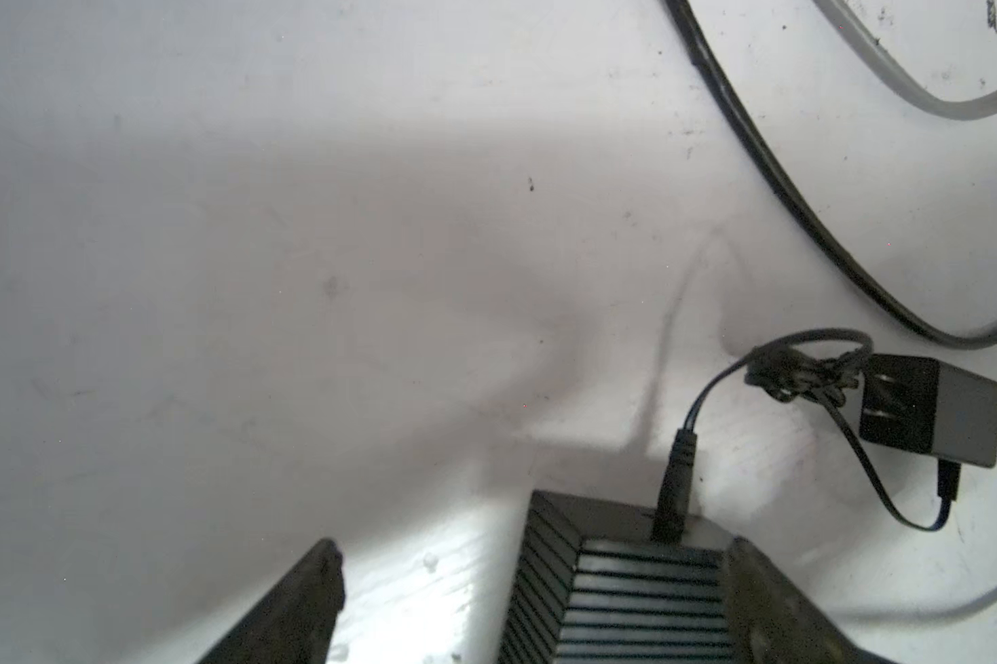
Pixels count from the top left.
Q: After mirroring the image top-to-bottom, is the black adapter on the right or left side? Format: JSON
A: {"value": "right"}
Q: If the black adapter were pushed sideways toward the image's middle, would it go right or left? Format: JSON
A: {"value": "left"}
